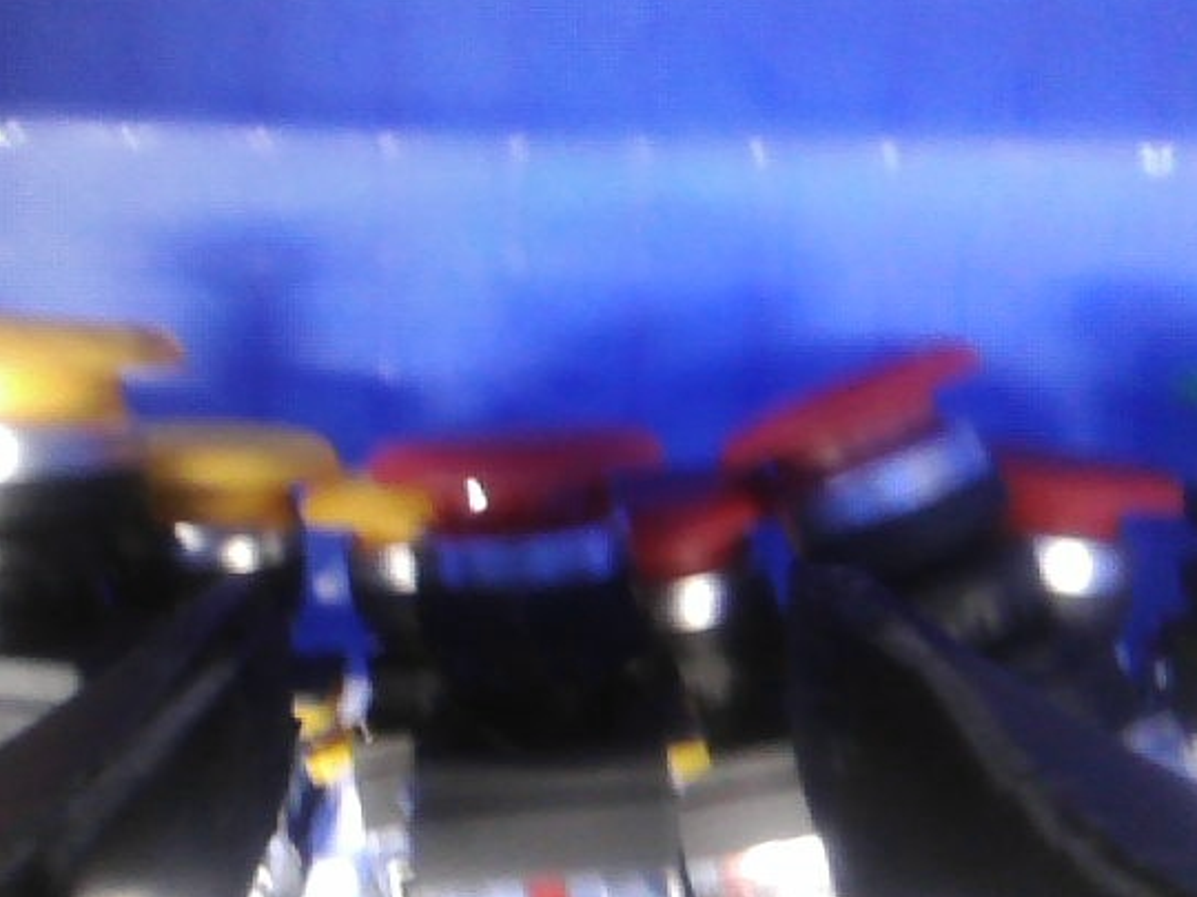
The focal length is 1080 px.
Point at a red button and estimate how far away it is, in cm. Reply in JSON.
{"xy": [847, 421], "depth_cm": 14.2}
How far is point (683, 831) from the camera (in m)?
0.163
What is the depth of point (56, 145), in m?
0.191
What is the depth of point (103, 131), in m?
0.192
